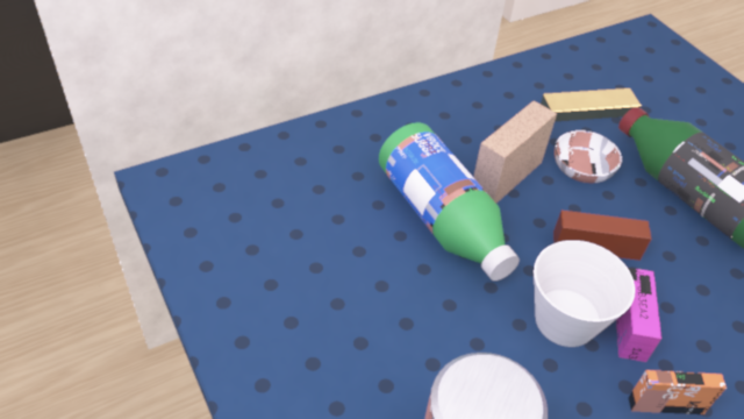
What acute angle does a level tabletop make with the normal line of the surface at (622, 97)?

90 deg

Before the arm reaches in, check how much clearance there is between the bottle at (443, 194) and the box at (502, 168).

0.013 metres

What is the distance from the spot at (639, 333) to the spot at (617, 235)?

0.109 metres

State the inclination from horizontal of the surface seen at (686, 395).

90 deg

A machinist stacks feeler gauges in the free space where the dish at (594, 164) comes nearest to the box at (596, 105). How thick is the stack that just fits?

0.037 metres

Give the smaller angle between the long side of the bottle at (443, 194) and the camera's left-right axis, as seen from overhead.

61 deg

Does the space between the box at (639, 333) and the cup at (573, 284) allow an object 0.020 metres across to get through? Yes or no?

No

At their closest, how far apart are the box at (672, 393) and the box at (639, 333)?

0.034 metres

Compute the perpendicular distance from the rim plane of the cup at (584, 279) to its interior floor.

0.052 metres

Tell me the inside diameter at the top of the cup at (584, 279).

0.078 metres

